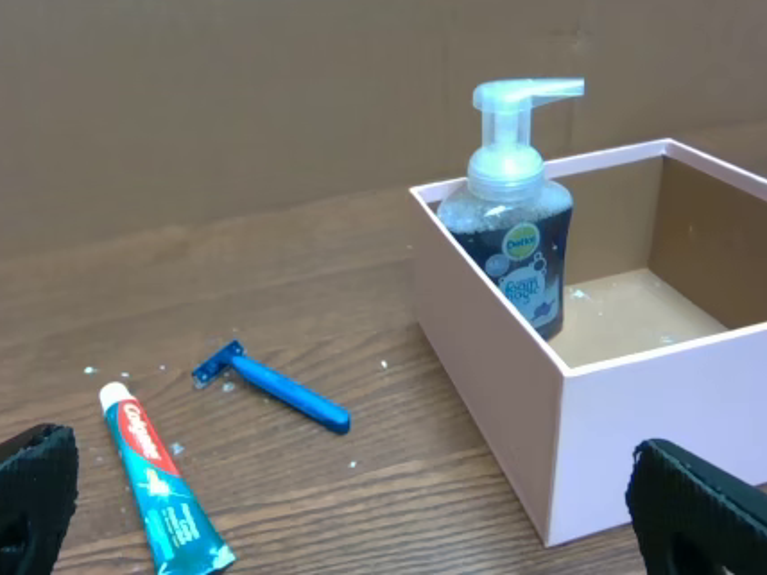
**Looking at the image, how far left or right of the fingertips is the toothpaste tube at pixel [190, 549]?**
2.9 inches to the left

**How much more must the gripper move forward for its fingers to be level with the blue razor at pixel [318, 407]?**
about 7.6 inches

**Test item: indicate whether the blue razor at pixel [318, 407] is located left or right of the gripper.**
left

**I'd like the distance from the camera to the toothpaste tube at pixel [190, 549].**
about 10.5 inches

